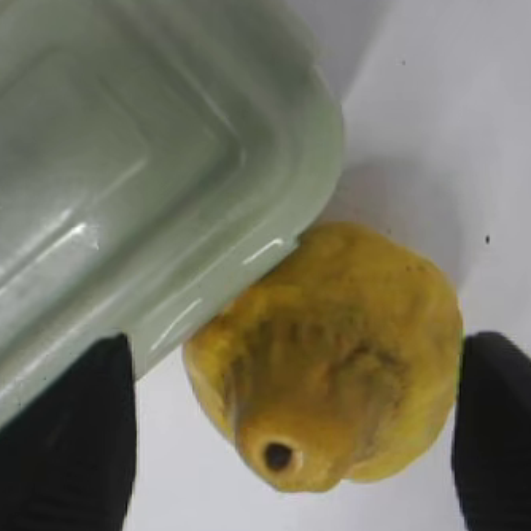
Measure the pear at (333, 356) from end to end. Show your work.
Actual size ≈ 6.5 cm
Endpoints: (262, 278), (423, 453)
Size in the image = sqrt((423 - 262)^2 + (453 - 278)^2) = 238 px
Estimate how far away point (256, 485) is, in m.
0.266
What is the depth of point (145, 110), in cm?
17.7
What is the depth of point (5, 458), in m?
0.083
